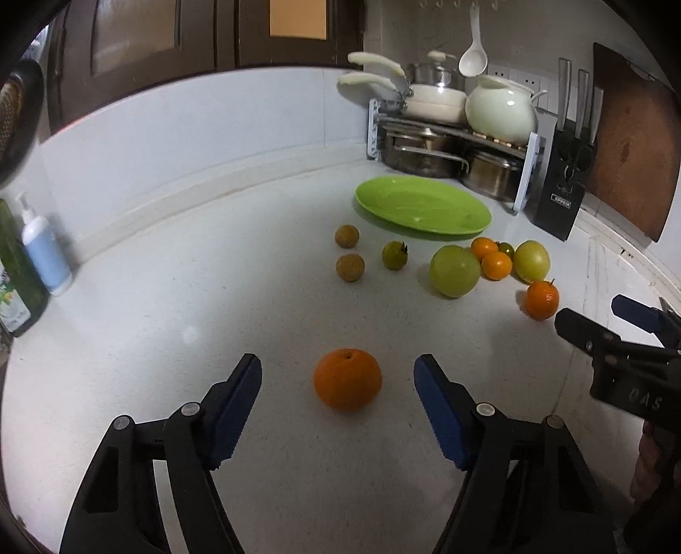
<question>Tell me the distance from the viewpoint to the green plate. Answer in mm. Answer in JSON.</question>
<answer>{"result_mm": 404}</answer>
<question>Planning a pinch grasp: is the orange at (348, 379) narrower than the 18 mm finger gap? Answer in JSON.</question>
<answer>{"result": false}</answer>
<question>If I drew a straight line from the green plate at (415, 203) to the orange at (348, 379), how long would it be in mm? Answer in JSON.</question>
<answer>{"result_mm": 346}</answer>
<question>Compute the depth of the orange at (348, 379) in camera coordinates. Answer in mm. Answer in JSON.</question>
<answer>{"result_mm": 146}</answer>
